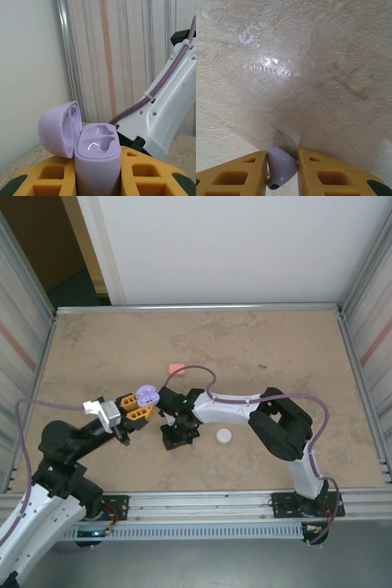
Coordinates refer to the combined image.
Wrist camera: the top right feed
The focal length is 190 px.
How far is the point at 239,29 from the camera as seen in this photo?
0.238ft

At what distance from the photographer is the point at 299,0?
0.201 ft

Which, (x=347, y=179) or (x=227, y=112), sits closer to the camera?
(x=347, y=179)

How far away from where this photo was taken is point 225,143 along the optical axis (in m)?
0.105

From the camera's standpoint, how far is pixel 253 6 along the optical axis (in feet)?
0.219

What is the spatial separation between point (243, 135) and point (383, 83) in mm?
70

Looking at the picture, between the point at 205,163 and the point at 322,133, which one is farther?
the point at 205,163

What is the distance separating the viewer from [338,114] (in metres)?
0.075

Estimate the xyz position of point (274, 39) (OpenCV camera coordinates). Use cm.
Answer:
(-0.8, -2.2, 7.0)

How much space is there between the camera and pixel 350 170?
0.073 m

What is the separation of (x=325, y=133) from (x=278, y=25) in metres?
0.047

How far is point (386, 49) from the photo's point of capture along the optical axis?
6.0 centimetres

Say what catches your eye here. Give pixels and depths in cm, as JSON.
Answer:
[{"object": "purple earbud", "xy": [282, 167], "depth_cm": 8.5}]

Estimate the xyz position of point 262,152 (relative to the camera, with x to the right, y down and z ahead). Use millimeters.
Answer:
(-14, 25, 87)

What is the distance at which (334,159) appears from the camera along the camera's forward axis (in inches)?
3.20

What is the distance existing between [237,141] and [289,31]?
6.5 cm

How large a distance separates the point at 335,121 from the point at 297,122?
16mm
